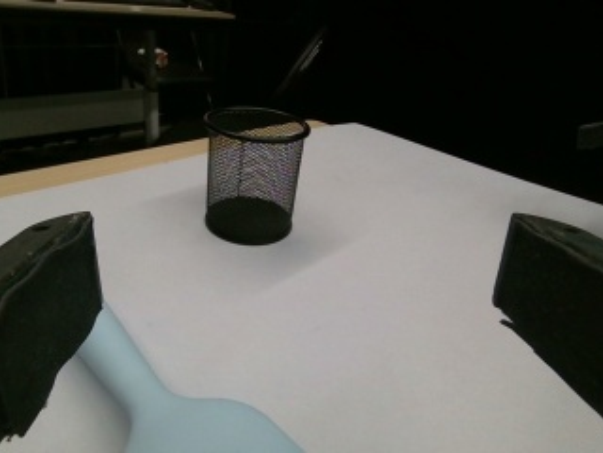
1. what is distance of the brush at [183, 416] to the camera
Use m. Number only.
0.168
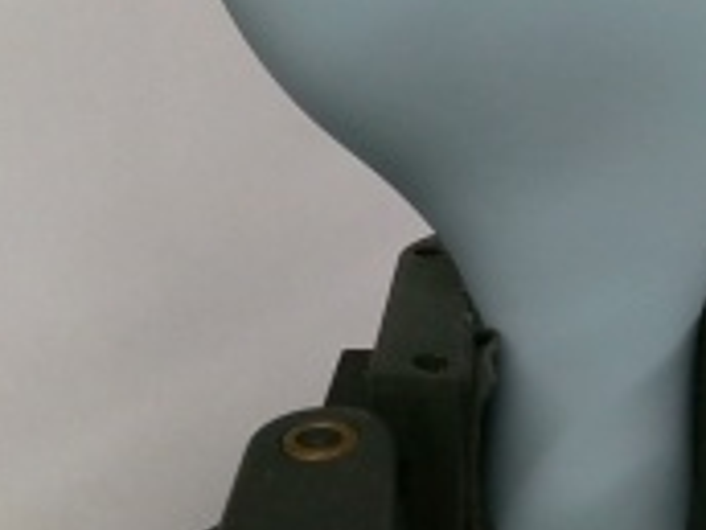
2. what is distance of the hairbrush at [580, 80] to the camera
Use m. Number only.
0.069
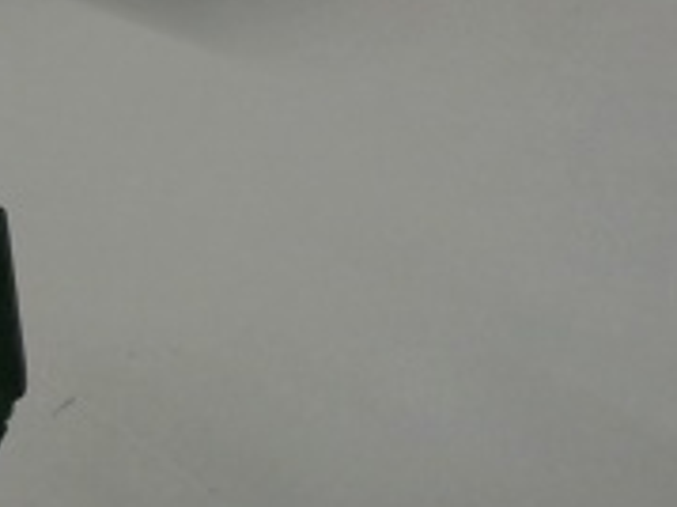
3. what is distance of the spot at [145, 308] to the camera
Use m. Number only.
0.213
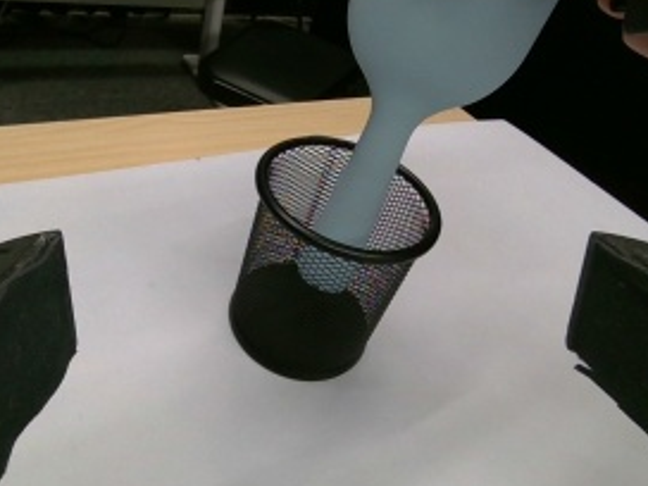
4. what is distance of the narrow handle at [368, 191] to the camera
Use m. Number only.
0.244
